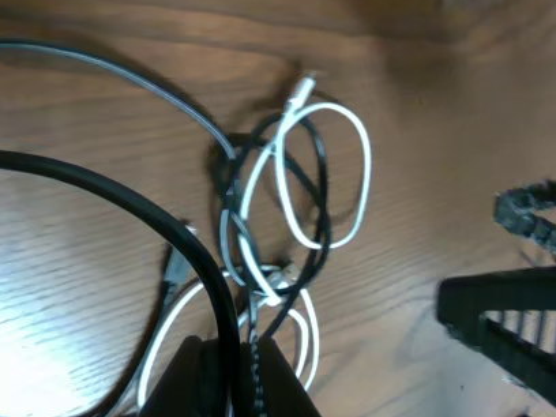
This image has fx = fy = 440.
What's the camera-distance offset of the point at x=523, y=89 beyond the point at x=139, y=337? Roughly is fine.
Answer: Just about 19 centimeters.
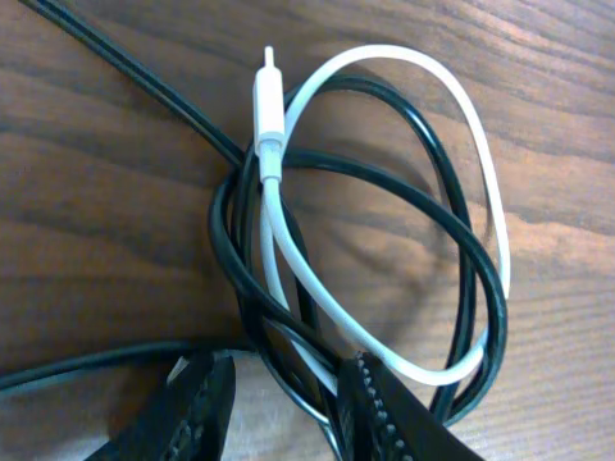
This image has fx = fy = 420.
What's the camera-distance offset of the point at x=382, y=315 beyond the point at x=163, y=63? Roughly is fine.
Answer: Just about 3 centimeters.
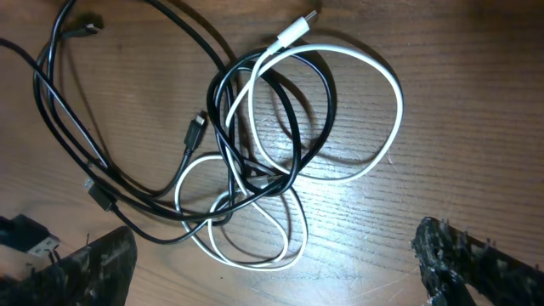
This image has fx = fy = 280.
What's the camera-distance offset of the point at x=47, y=108 beyond the point at x=452, y=184? Roughly is fine.
Answer: Just about 9 centimeters.
